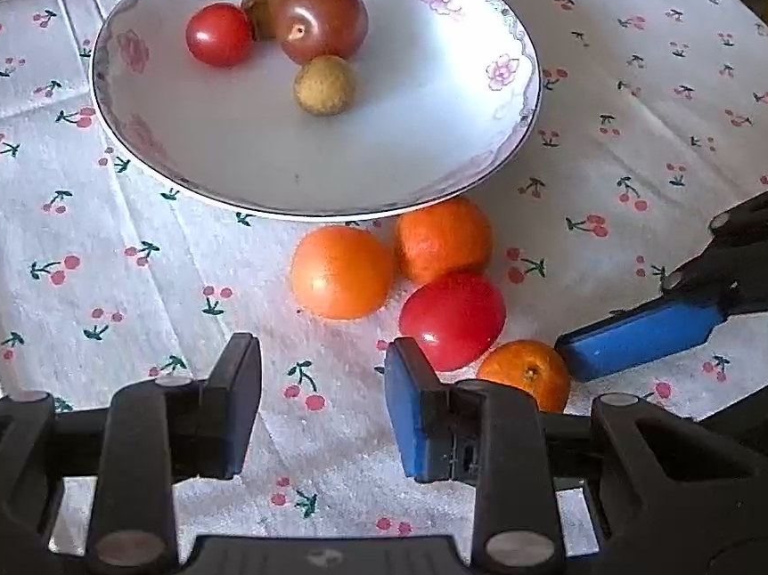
Q: Which is smaller in the real world: the orange near <341, 268> or the flowered plate near <450, 75>?
A: orange
Q: In camera terms, the target is the orange near <341, 268>: what left/right, up/down and forward/back move should the flowered plate near <450, 75> make to get there? [centimetres] Roughly is fine. Count right and down and forward as positive.
A: [-5, 8, -8]
Q: To bring the brown round fruit near <321, 19> to the red tomato near <454, 316>, should the robot move it toward the left or the right side of the image?
A: right
